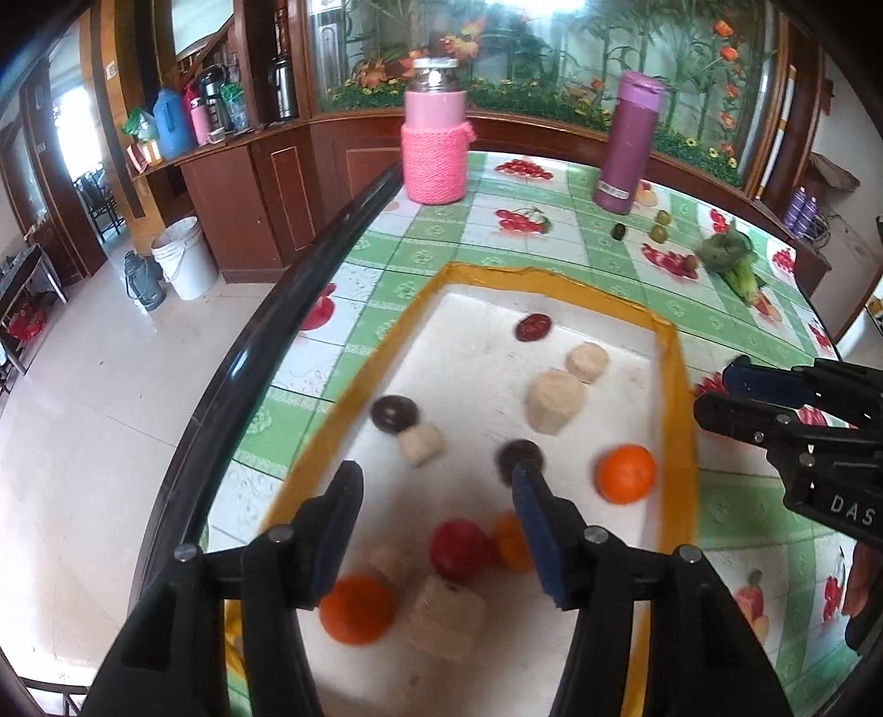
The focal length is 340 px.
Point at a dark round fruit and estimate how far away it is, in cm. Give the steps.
Pixel: (393, 414)
Edge pixels: (373, 423), (414, 402)
Span in the image = sqrt((414 - 373)**2 + (423 - 402)**2) = 46 px
True span ~ 2.6 cm
Distance = focal length * true span / span in the image = 340 * 2.6 / 46 = 19.2 cm
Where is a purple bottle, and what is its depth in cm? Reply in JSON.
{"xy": [614, 185], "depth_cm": 36.5}
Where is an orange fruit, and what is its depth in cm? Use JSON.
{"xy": [627, 471], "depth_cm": 15.7}
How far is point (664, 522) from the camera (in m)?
0.15
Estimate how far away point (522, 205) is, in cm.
38.2
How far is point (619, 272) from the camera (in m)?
0.30
